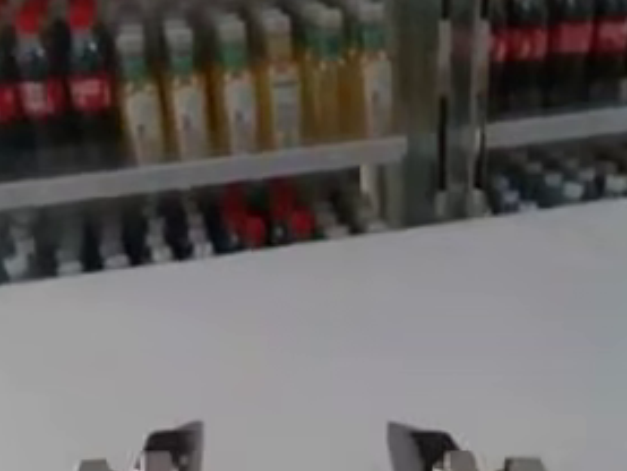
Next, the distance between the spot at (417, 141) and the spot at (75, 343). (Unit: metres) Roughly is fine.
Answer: That's roughly 0.75 metres.
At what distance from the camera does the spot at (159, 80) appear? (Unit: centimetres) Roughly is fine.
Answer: The camera is 111 centimetres from the spot at (159, 80).
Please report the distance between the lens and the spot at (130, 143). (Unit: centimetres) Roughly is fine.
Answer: Roughly 111 centimetres.
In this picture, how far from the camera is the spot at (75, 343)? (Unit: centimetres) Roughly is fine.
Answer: 51 centimetres.
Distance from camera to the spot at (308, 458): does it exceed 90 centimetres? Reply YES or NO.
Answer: NO.
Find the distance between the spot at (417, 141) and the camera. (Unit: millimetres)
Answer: That's 1156 millimetres.
